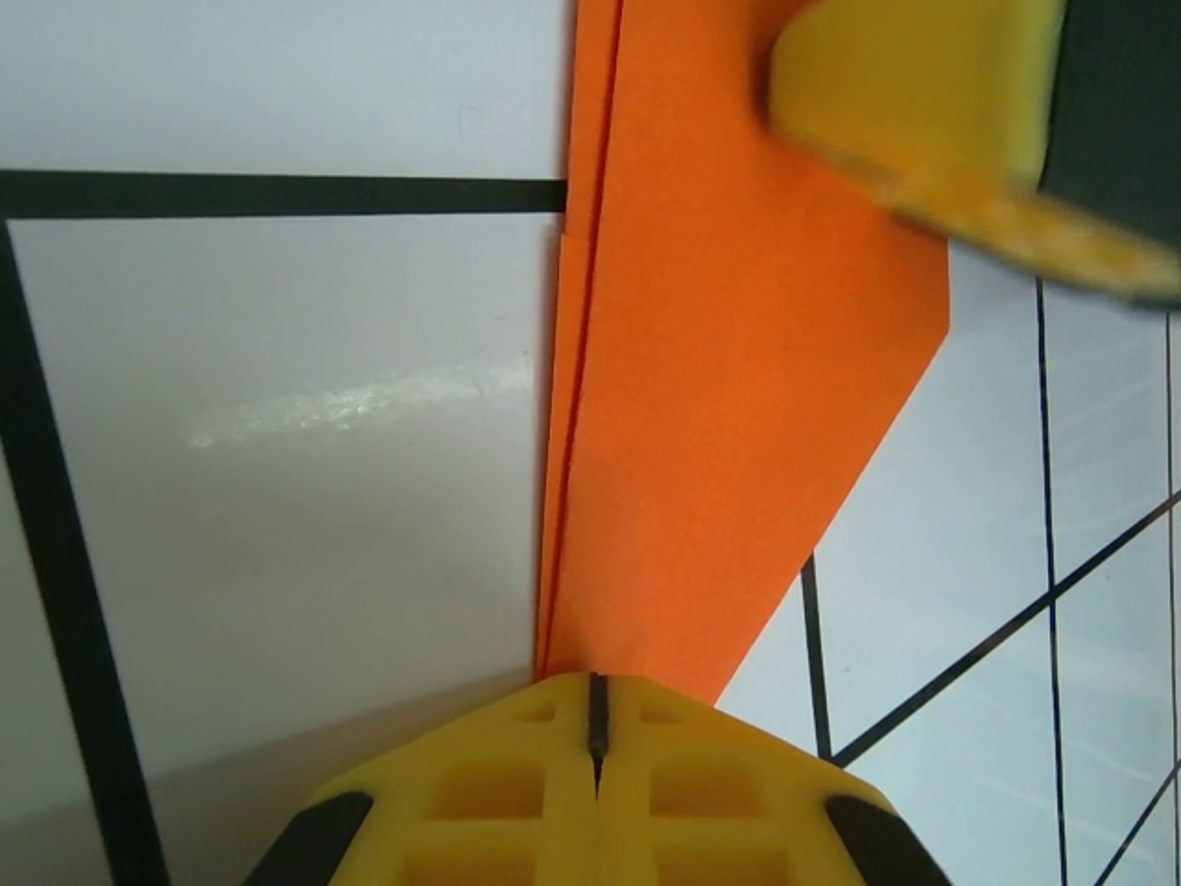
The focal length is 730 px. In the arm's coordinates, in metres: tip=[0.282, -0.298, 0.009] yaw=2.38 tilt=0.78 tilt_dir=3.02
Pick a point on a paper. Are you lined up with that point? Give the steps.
Paper: at (739, 370)
Where the gripper would land if it went straight down: (579, 704)
Gap right in the image: about 0.029 m
Gap up in the image: about 0.046 m
Image right, in the arm's axes = (cos(yaw), sin(yaw)) = (cos(2.38), sin(2.38)) = (-0.724, 0.690)
Image up, in the arm's axes = (-sin(yaw), cos(yaw)) = (-0.690, -0.724)
Move = gap right * image right + gap up * image up = 0.029 * (-0.724, 0.690) + 0.046 * (-0.690, -0.724) = (-0.053, -0.013) m
Target = tip + move = (0.282, -0.298) + (-0.053, -0.013) = (0.229, -0.311) m
Length of the move = sqrt((-0.053)^2 + (-0.013)^2) = 0.055 m
Lined up (within 0.02 m)? 0.055 >= 0.02, so no
